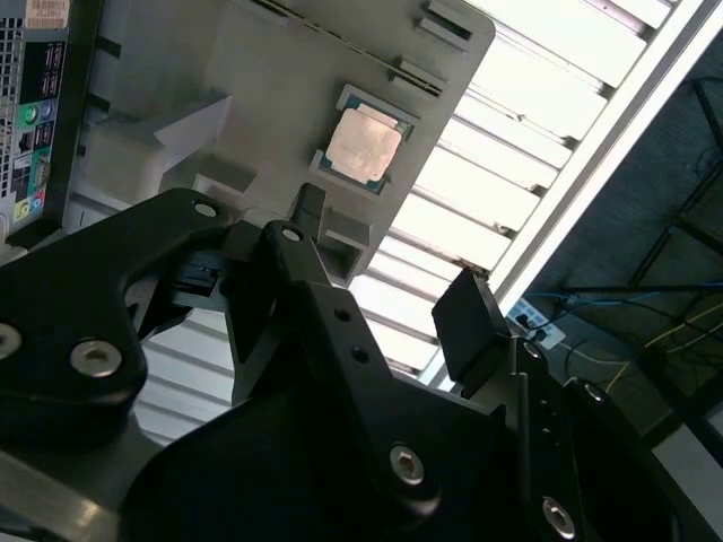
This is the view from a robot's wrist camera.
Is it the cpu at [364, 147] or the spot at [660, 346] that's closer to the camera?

The cpu at [364, 147]

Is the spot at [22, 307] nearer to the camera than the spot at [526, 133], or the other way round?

The spot at [22, 307]

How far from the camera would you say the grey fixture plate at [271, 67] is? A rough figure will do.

Roughly 296 mm

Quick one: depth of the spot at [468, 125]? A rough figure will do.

Roughly 319 mm

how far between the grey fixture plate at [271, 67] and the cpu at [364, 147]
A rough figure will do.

Roughly 81 mm

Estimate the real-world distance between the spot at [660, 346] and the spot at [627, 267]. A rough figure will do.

Roughly 335 mm

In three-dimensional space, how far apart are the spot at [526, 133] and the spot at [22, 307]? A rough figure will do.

Roughly 327 mm

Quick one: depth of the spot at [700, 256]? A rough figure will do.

Roughly 1270 mm

